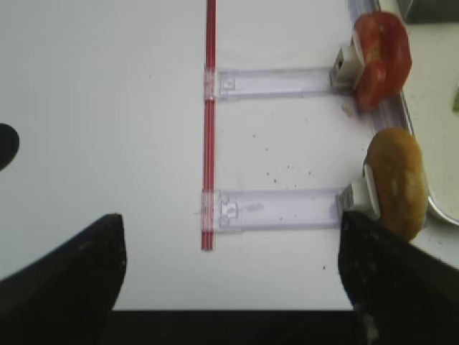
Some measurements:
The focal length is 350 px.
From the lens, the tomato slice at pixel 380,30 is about 0.32 m away.
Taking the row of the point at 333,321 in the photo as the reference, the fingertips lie above it.
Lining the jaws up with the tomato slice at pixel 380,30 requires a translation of 0.14 m right and 0.06 m up.
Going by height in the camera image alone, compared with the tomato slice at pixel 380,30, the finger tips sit lower.
